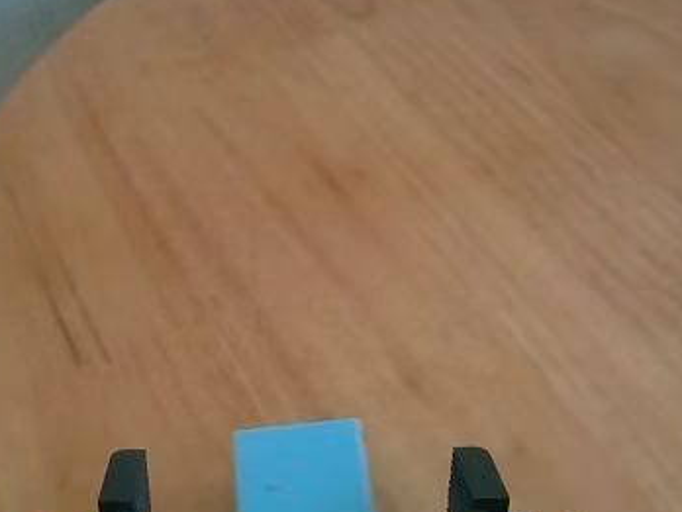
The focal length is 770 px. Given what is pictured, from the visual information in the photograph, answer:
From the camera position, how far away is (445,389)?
0.222 metres

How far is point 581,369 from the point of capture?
22.5cm

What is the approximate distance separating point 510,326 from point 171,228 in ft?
0.375

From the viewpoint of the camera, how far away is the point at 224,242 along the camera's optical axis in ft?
0.836

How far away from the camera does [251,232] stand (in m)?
0.257

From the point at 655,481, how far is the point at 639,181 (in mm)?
103

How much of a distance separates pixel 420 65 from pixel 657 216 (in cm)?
10.4

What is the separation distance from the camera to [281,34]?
31.8 centimetres

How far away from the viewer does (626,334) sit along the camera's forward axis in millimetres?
231

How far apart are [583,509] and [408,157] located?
0.128 metres

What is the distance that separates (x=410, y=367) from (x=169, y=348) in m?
0.072

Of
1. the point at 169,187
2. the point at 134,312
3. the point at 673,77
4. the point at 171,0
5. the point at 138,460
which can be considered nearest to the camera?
the point at 138,460

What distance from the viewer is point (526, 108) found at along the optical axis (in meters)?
0.287

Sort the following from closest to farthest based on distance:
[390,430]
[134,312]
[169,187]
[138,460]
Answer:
[138,460]
[390,430]
[134,312]
[169,187]

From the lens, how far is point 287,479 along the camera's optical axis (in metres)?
0.175

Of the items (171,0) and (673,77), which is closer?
(673,77)

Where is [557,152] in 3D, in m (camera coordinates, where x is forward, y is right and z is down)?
(0.274, 0.073, -0.036)

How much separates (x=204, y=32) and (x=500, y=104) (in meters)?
0.126

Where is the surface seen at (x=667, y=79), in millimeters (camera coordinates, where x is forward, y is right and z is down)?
(293, 117, -64)

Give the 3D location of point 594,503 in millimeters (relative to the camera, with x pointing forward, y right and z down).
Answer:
(202, 64, 63)

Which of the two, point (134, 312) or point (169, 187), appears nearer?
point (134, 312)

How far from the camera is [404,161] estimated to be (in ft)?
0.898
